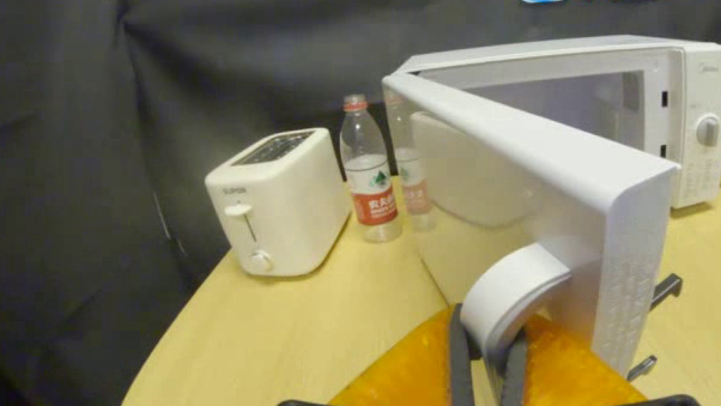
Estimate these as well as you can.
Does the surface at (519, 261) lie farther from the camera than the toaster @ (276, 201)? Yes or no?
no
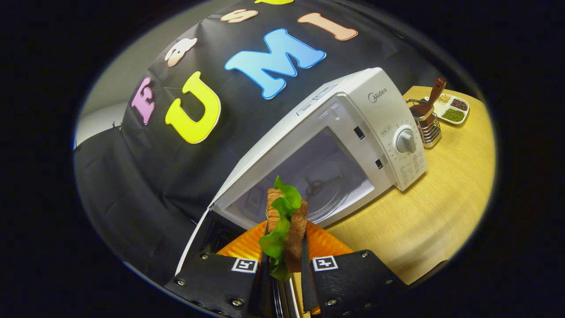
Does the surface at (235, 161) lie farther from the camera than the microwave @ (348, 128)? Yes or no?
yes
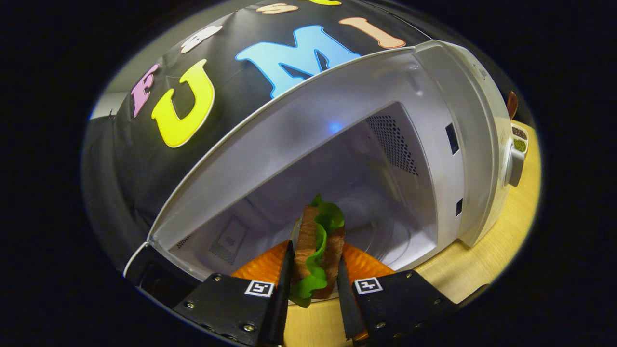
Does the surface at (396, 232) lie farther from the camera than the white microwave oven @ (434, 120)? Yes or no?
yes
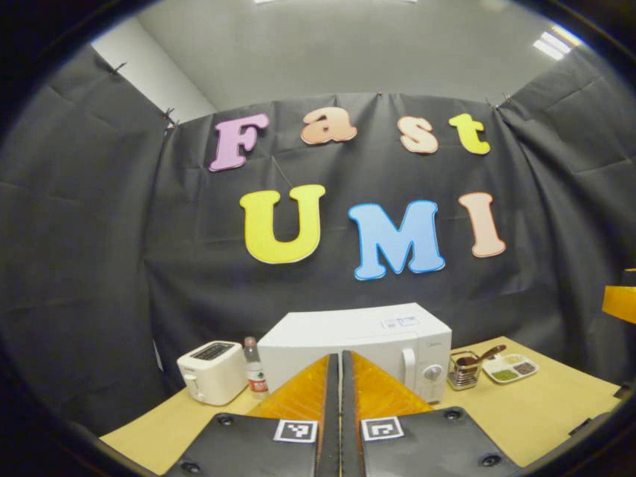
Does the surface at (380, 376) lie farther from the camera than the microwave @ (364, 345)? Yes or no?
no
